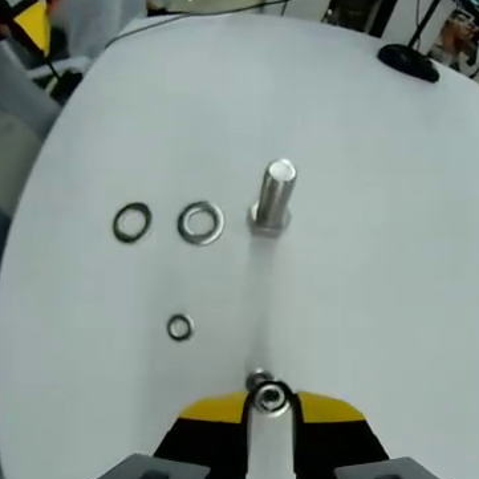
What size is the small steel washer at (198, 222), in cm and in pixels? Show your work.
Actual size ≈ 3.5 cm
Edges: (178, 222), (223, 222)
Apparent size = 223 - 178 = 45 px
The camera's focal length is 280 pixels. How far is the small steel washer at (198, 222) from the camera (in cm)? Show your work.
Distance from the camera = focal length × actual size / apparent size = 280 × 3.5 / 45 = 21.8 cm
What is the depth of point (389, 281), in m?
0.21
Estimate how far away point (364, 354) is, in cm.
19.4
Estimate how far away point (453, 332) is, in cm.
20.7
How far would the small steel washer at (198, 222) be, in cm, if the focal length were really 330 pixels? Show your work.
Distance from the camera = focal length × actual size / apparent size = 330 × 3.5 / 45 = 25.7 cm
